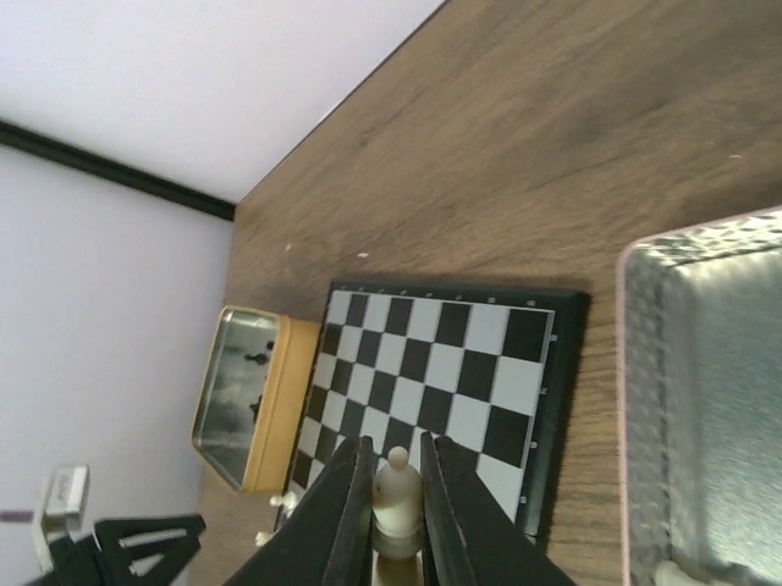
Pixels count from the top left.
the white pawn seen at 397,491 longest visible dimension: 0.019 m
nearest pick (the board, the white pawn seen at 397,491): The white pawn
